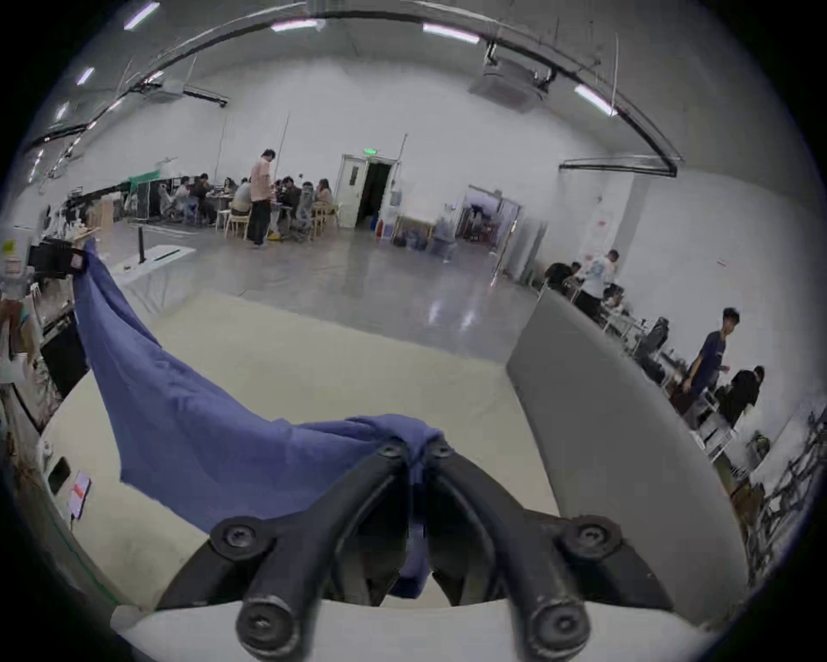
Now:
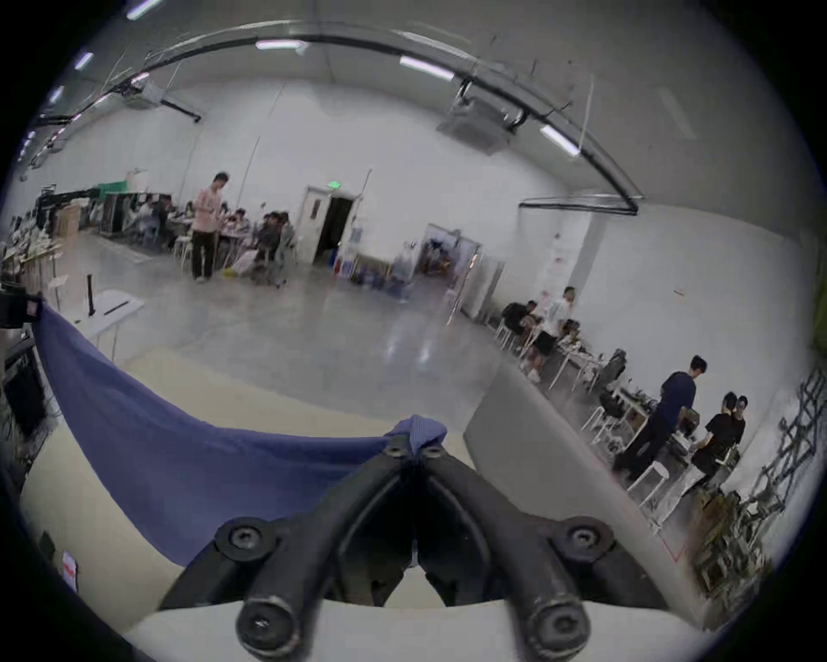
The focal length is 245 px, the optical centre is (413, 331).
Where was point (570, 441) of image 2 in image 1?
[615, 349]
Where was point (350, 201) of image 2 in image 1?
[388, 165]
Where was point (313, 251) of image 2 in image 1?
[354, 215]
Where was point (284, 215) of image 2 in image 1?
[324, 182]
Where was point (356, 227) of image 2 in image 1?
[395, 191]
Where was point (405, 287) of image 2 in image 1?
[447, 247]
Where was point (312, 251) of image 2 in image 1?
[353, 216]
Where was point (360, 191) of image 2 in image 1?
[397, 156]
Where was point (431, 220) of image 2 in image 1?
[471, 181]
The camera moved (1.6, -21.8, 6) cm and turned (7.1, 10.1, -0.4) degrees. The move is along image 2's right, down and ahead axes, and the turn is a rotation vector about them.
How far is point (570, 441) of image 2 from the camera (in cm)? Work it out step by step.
Same point in image 1: (615, 349)
Lens distortion: too large to triangulate
Estimated depth ≈ 65.6 cm
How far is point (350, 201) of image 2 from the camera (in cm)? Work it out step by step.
Same point in image 1: (388, 165)
Lens distortion: too large to triangulate
Estimated depth ≈ 581.7 cm
